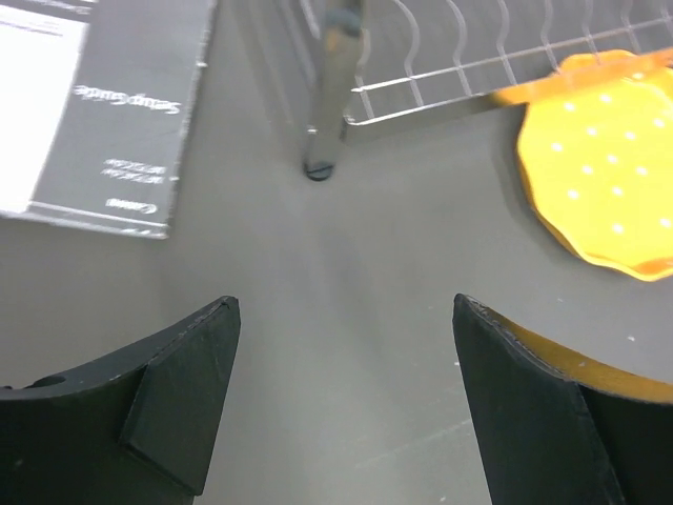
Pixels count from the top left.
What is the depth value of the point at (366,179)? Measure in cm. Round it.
32 centimetres or so.
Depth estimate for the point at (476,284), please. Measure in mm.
Estimated at 317 millimetres.
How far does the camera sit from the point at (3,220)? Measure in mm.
282 millimetres, roughly.
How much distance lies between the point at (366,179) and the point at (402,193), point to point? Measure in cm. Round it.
Just about 3 centimetres.
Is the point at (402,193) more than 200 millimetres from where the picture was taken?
Yes
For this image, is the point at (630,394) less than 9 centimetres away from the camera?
Yes
